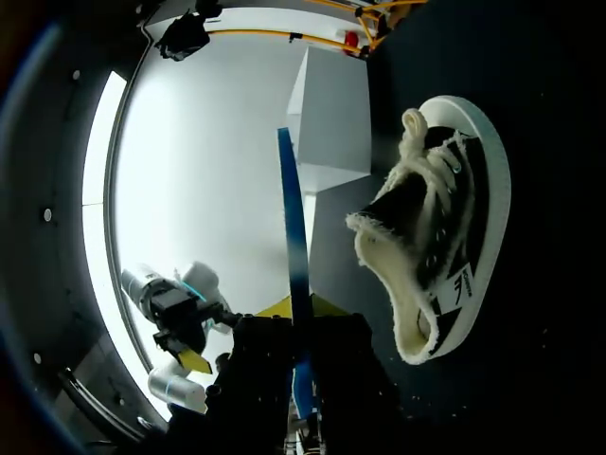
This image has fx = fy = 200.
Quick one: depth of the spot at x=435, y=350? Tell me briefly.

Estimated at 12.2 centimeters.

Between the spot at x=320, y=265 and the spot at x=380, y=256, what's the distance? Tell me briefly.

Roughly 48.0 centimeters in a straight line.

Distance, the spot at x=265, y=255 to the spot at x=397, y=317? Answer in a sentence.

It comes to 127.9 centimeters.

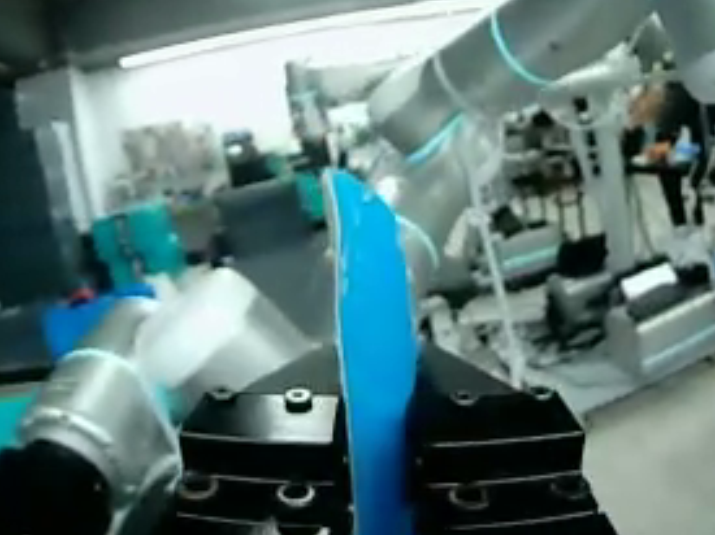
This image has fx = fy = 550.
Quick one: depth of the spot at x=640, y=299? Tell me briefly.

Estimated at 172.9 centimeters.

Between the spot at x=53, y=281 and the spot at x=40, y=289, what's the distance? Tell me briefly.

Roughly 7.2 centimeters in a straight line.

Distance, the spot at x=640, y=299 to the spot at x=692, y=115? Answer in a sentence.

It comes to 86.0 centimeters.

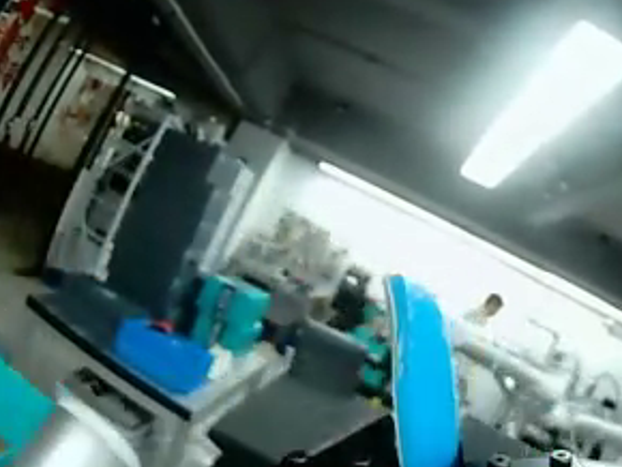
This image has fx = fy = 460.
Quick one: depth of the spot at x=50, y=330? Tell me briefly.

Estimated at 154.7 centimeters.

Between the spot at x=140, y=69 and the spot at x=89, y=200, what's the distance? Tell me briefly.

Roughly 155.1 centimeters in a straight line.

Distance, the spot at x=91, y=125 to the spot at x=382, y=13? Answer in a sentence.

It comes to 342.8 centimeters.

